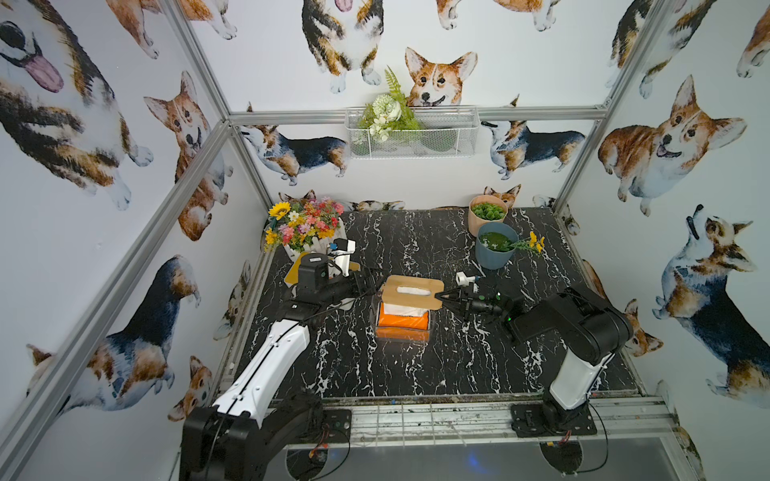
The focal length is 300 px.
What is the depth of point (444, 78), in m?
0.89
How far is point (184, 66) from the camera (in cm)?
79.4
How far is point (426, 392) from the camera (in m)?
0.81
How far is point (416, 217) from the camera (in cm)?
122.8
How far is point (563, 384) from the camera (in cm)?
62.6
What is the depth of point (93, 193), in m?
0.53
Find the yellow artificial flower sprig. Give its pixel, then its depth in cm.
(530, 243), 93.3 cm
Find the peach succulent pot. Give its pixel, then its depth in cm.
(482, 209), 106.9 cm
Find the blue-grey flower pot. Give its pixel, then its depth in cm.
(493, 248), 103.1 cm
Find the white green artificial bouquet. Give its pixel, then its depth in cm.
(387, 112), 80.1 cm
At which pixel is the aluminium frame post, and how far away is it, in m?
(606, 112), 0.935 m
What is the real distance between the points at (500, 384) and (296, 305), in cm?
59.0
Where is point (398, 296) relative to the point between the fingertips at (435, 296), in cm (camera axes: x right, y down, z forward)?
-10.6, 0.0, 0.5
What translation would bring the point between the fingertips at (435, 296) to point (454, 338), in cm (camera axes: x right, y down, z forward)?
6.2, 13.7, 5.6
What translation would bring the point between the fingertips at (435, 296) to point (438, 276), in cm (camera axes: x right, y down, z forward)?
3.1, -2.9, 19.4
